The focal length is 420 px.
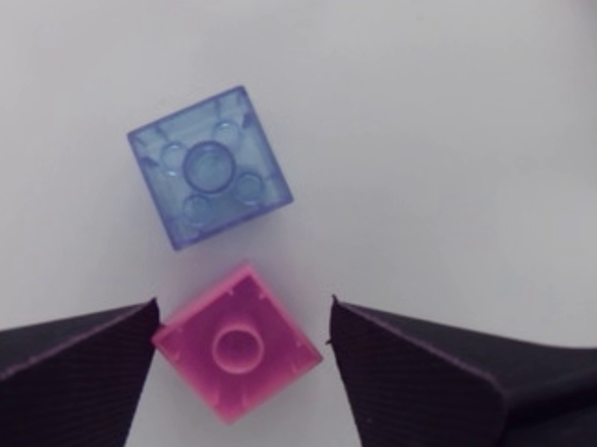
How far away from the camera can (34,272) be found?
0.365ft

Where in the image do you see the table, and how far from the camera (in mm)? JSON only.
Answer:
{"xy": [464, 104], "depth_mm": 132}

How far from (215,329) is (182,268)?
0.027 meters

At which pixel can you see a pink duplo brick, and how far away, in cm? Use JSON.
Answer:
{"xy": [237, 350], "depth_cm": 10.2}

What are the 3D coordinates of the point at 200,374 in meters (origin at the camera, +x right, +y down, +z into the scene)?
(-0.024, 0.039, 0.101)

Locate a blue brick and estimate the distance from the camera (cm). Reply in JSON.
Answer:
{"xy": [209, 167], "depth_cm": 9.8}

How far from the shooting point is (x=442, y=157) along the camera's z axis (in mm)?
131

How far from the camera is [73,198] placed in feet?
0.369

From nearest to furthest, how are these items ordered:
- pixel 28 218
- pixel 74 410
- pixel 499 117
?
pixel 74 410 < pixel 28 218 < pixel 499 117

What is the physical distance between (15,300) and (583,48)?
24.1cm

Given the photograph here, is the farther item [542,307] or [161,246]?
[542,307]

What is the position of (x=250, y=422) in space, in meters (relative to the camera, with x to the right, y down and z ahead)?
(-0.014, 0.065, 0.125)

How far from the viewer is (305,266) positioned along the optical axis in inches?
4.91

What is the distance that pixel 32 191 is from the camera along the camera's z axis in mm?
110

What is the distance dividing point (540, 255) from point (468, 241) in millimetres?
36

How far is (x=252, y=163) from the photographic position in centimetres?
9.9

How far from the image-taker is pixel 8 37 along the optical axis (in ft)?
0.345

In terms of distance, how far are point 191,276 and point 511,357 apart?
0.090 m

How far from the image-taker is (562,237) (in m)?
0.142

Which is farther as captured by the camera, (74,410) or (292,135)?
(292,135)
